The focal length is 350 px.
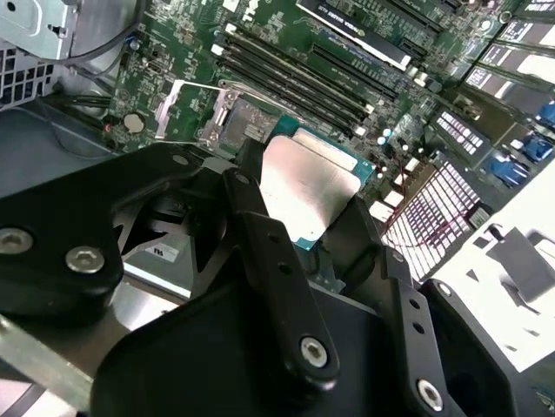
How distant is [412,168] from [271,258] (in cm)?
29.6

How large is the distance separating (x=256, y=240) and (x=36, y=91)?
1.184 ft

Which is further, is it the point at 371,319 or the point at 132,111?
the point at 132,111

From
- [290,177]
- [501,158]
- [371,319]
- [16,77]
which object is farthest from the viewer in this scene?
[16,77]

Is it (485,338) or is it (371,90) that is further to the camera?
(371,90)

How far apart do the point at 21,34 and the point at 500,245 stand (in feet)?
1.445

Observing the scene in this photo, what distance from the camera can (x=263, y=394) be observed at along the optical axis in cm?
5.8

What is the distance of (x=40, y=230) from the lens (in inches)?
2.44

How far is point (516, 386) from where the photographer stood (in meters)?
0.082

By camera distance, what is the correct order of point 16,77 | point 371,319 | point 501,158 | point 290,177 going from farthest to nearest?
point 16,77
point 501,158
point 290,177
point 371,319

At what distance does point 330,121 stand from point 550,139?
176 millimetres

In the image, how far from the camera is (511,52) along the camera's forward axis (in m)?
0.295

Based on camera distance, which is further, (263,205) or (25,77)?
(25,77)

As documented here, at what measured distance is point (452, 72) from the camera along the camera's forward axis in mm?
304

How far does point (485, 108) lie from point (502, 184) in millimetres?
66

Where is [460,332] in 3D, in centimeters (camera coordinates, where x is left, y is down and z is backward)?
(-5.2, 3.5, -9.7)

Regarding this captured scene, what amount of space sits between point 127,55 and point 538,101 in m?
0.330

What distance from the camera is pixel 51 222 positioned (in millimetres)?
64

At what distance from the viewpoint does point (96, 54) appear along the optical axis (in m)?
0.272

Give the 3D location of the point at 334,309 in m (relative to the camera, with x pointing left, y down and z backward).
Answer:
(-0.014, 0.025, -0.084)

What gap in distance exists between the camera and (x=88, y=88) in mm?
358

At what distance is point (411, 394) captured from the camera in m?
0.064

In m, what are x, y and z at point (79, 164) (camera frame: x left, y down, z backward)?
(0.190, -0.043, -0.329)
